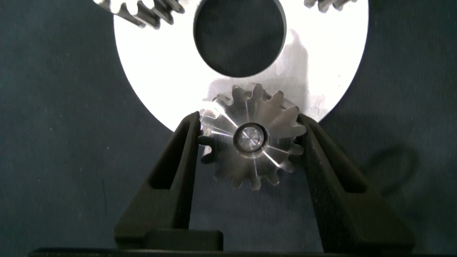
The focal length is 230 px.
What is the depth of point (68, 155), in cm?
15.1
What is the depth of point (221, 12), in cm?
13.0
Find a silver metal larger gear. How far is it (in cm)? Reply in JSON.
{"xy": [251, 128], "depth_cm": 10.6}
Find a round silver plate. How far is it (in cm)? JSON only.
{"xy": [176, 84], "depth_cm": 13.3}
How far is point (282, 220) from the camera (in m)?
0.159
